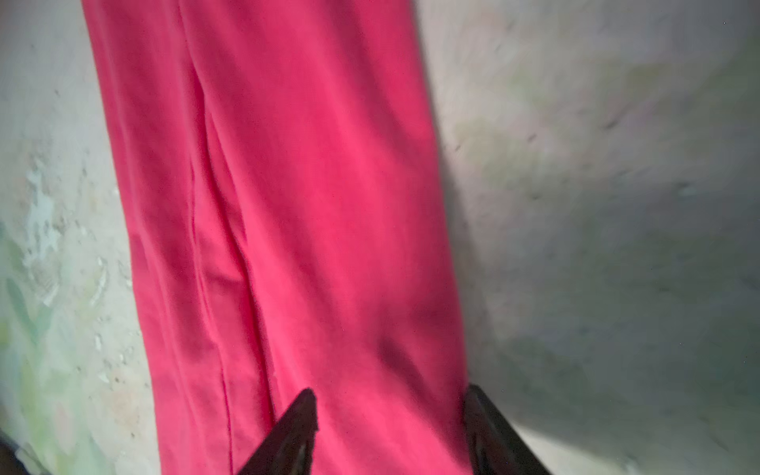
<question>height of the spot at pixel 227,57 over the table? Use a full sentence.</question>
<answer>Relative to the table, the height of the spot at pixel 227,57 is 0.6 inches.</answer>
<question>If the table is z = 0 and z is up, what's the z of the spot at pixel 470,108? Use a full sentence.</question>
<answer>Measured up from the table, the spot at pixel 470,108 is at 0.0 inches.</answer>
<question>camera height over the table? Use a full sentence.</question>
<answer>The camera is 4.2 inches above the table.</answer>
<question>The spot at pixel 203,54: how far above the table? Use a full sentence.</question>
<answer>Relative to the table, the height of the spot at pixel 203,54 is 0.7 inches.</answer>
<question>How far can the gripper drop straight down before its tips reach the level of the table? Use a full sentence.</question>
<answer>The fingertips are 1.0 inches off the table.</answer>
